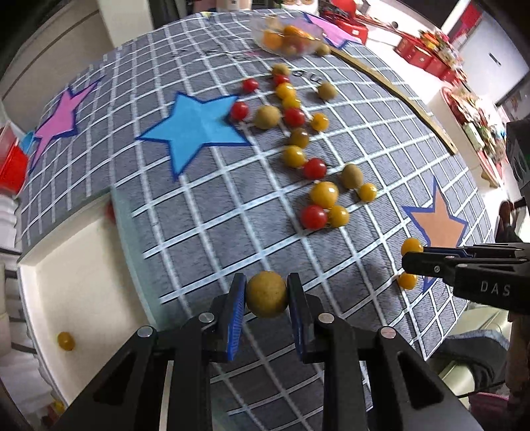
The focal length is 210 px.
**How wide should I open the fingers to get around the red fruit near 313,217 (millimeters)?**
22 millimeters.

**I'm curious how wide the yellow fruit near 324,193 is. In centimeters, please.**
2.3 centimeters.

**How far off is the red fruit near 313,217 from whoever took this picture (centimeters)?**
16.5 centimeters.

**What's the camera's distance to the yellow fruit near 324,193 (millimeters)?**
167 millimeters.

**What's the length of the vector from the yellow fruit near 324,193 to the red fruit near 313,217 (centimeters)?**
2.3 centimeters.

